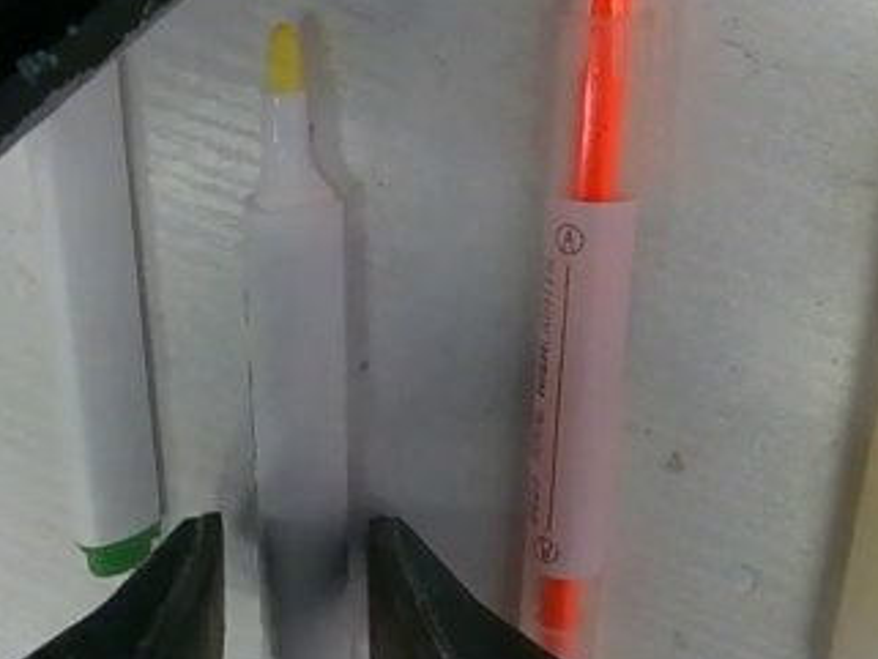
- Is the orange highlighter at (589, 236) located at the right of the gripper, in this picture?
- Yes
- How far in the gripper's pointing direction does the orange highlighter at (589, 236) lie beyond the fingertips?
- 7 mm from the fingertips.
